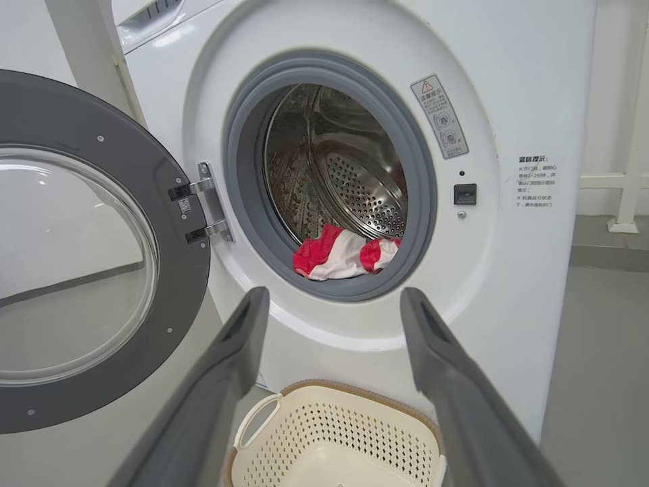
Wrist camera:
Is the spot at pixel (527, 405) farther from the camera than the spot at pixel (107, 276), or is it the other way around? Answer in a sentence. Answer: The spot at pixel (107, 276) sits farther back.
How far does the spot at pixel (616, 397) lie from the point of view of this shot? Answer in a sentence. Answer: It's roughly 23.4 inches from the lens.
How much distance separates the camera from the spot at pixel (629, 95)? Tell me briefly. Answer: Roughly 38.0 inches.
